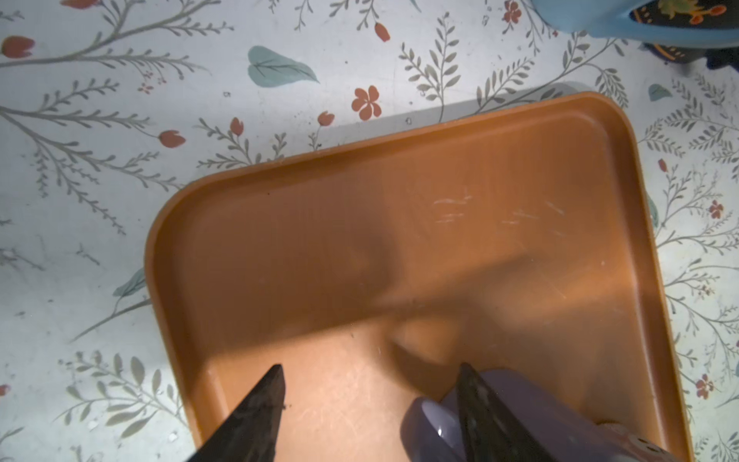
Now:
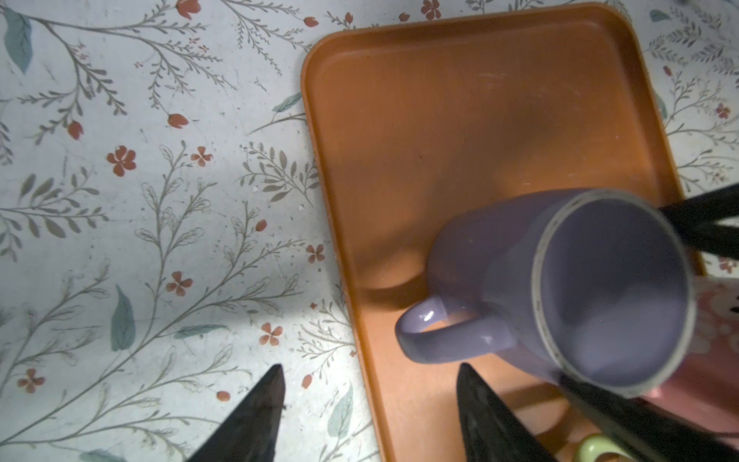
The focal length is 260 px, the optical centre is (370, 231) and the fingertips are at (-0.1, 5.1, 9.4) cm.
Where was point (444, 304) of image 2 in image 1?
out of view
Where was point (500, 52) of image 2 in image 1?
[463, 167]
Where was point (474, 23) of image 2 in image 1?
[426, 135]
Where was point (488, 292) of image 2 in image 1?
out of view
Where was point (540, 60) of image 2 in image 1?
[516, 172]
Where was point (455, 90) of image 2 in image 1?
[400, 230]
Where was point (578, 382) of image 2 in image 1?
out of view
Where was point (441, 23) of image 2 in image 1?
[377, 143]
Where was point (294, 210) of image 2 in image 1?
[162, 443]
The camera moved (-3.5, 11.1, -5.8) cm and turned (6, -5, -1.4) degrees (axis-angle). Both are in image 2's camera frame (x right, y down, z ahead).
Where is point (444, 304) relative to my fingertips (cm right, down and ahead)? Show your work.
In image 1: out of view, so can't triangulate
Depth by eye ≈ 15.2 cm
Right of the camera ≈ 4.3 cm
Down from the camera ≈ 4.0 cm
Offset = (right, down, depth) − fingertips = (4.3, 4.0, 15.2) − (-0.1, 5.1, 9.4) = (4.4, -1.1, 5.8) cm
If I closed now, would that point be between the fingertips? no
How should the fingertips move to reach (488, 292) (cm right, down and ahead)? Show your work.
In image 1: out of view, so can't triangulate
Depth by eye ≈ 11.4 cm
Right of the camera ≈ 5.2 cm
Down from the camera ≈ 2.5 cm
Offset = (right, down, depth) − fingertips = (5.2, 2.5, 11.4) − (-0.1, 5.1, 9.4) = (5.3, -2.6, 2.0) cm
If I closed now, would that point be between the fingertips? no
